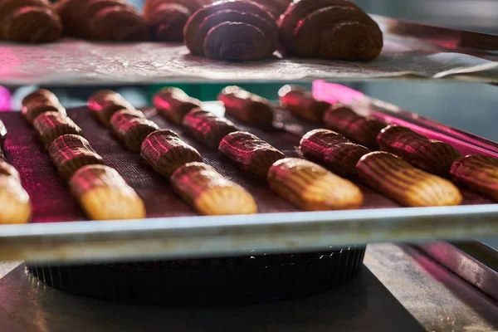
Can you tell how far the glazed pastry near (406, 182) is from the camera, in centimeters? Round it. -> 69 centimeters
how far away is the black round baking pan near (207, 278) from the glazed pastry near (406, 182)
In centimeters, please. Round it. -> 18 centimeters
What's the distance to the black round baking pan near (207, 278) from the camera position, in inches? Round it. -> 29 inches
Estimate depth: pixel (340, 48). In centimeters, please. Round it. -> 78 centimeters
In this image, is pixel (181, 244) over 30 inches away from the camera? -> no
